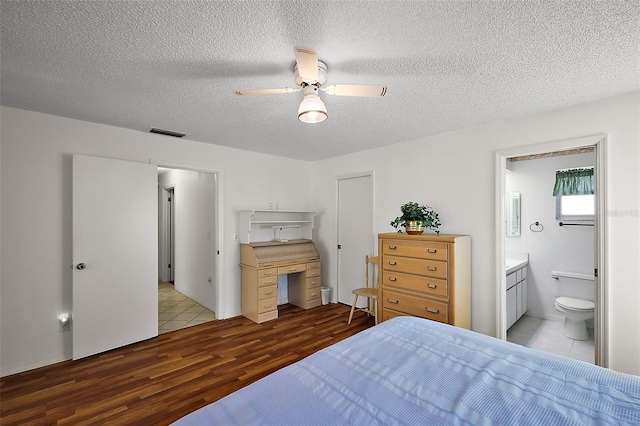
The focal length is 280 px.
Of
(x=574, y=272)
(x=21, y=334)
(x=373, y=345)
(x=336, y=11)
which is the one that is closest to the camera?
(x=336, y=11)

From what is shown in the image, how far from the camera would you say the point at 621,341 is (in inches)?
90.4

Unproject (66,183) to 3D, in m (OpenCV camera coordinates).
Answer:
(-2.61, -0.30, 2.88)

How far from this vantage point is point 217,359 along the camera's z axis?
282cm

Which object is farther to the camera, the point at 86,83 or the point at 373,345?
the point at 86,83

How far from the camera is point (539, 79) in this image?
2043 millimetres

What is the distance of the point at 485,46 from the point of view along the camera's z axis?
1.65m

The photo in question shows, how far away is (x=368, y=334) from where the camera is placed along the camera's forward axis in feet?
6.06

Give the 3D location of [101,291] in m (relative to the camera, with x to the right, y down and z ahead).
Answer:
(-2.32, 0.83, 2.98)

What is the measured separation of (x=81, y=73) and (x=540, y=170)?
17.1ft

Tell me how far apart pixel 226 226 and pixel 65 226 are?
1.72m

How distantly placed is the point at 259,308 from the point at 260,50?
10.3 feet

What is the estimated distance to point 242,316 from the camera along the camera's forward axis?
4.11 m

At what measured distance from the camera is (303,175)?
5.03 meters

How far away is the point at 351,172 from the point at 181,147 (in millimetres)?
2443

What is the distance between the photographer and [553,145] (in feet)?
8.63

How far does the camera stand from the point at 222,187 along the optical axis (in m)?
3.99

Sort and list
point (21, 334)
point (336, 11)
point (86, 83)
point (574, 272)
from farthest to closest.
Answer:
point (574, 272) > point (21, 334) > point (86, 83) > point (336, 11)

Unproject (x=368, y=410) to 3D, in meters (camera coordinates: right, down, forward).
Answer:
(0.19, 0.79, 1.12)

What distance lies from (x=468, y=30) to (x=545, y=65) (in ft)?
2.52

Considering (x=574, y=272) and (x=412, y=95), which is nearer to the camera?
(x=412, y=95)

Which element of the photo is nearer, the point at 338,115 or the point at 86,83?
the point at 86,83

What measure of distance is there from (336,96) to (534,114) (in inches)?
78.2
